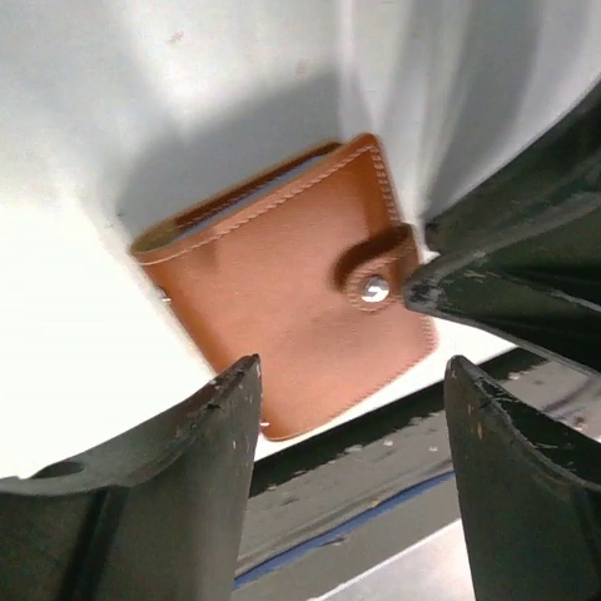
### width of the brown leather folding wallet at (282, 262)?
1. 0.152m
2. 0.023m
3. 0.043m
4. 0.081m
4

